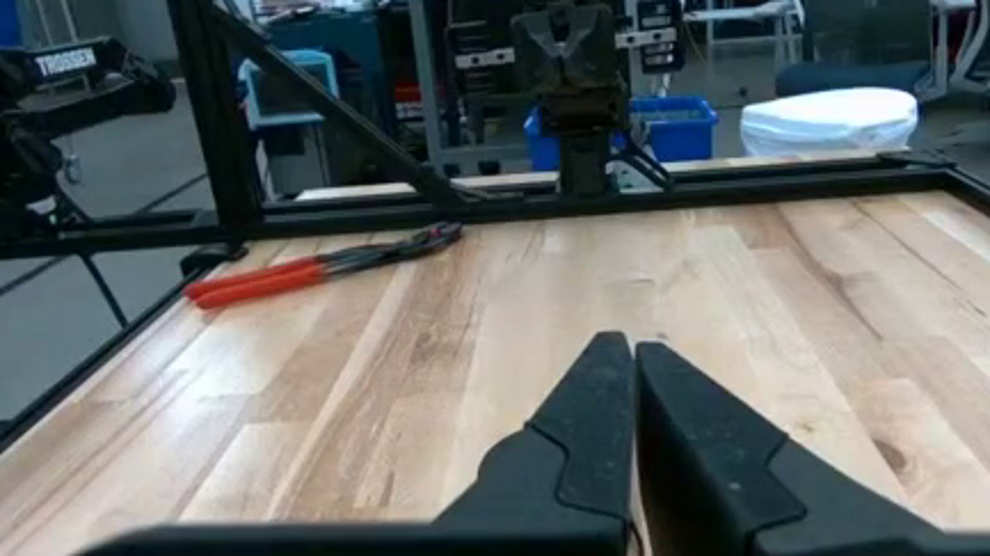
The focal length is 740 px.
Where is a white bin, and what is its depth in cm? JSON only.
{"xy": [847, 120], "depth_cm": 178.4}
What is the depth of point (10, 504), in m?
0.39
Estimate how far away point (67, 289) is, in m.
2.75
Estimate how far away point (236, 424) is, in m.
0.44
